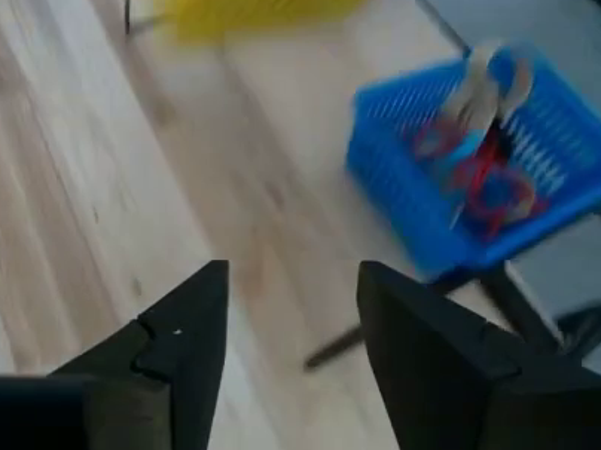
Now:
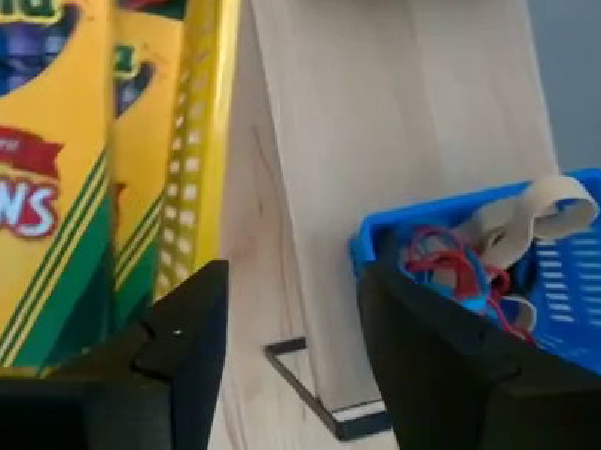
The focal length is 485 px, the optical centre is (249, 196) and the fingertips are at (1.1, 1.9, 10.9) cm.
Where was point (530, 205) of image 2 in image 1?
[477, 75]
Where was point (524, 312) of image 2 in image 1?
[519, 187]
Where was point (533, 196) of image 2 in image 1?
[476, 66]
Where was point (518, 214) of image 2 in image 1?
[476, 90]
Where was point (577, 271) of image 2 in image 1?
[546, 132]
